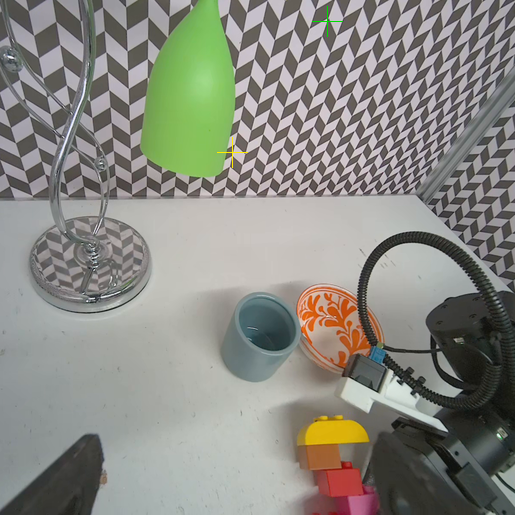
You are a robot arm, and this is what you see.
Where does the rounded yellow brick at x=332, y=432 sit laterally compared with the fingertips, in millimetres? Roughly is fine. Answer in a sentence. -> For the fingers to line up with the rounded yellow brick at x=332, y=432, the hand should shift 111 millimeters to the right.
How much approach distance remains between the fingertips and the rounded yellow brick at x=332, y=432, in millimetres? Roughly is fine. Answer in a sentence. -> In the gripper's forward direction, the gap from the tips to the rounded yellow brick at x=332, y=432 measures 134 millimeters.
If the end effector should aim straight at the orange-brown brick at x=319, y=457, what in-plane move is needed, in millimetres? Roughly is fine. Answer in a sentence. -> For a straight-on approach to the orange-brown brick at x=319, y=457, shift the end effector 94 millimeters to the right and 187 millimeters down.
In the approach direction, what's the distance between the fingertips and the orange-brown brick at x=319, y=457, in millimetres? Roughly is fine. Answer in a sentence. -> Only counting the approach direction, the orange-brown brick at x=319, y=457 is forward of the fingertip plane by 116 millimeters.
